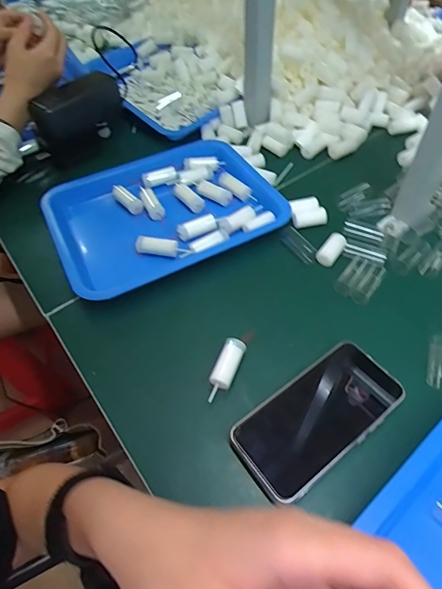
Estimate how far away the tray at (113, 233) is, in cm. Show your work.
Endpoints: (67, 280), (285, 198)
True size ≈ 31.1 cm
Apparent size = √((285 - 67)² + (280 - 198)²) = 233 px
Focal length ≈ 390 px
Distance = focal length · true size / apparent size = 390 · 31.1 / 233 = 52.1 cm
